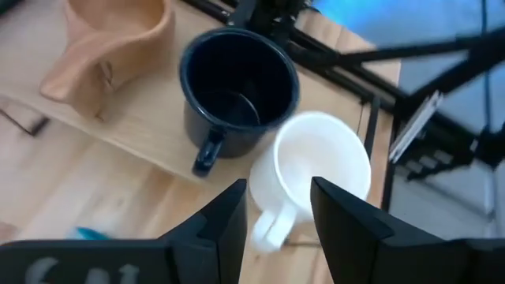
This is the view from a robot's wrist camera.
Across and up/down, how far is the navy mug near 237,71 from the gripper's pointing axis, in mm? To line the gripper up with the navy mug near 237,71 in its own frame, it should move 29 millimeters to the left and 36 millimeters up.
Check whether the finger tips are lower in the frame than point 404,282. No.
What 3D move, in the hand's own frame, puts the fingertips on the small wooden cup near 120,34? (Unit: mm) The fingertips will meet the small wooden cup near 120,34 after a gripper-frame move of 127 millimeters to the left, 70 millimeters up and 141 millimeters forward.
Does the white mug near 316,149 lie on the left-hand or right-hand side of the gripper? To bring the tool in line with the white mug near 316,149, nudge it right.
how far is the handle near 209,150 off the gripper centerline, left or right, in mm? The lateral move that lines the hand up with the handle near 209,150 is 46 millimeters to the left.
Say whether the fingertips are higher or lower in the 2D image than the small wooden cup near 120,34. In the 2D image, the fingertips appear lower than the small wooden cup near 120,34.
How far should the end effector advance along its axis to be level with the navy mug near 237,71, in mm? Ignoring sideways offset, the navy mug near 237,71 is ahead of the fingertips along the tool axis by 178 millimeters.
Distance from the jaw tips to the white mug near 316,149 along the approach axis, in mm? The remaining forward travel before the fingers are even with the white mug near 316,149 is 109 millimeters.
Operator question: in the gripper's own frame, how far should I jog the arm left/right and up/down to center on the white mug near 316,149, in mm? In the gripper's own frame, pointing the fingers straight at the white mug near 316,149 calls for a shift of 43 millimeters to the right and 24 millimeters down.
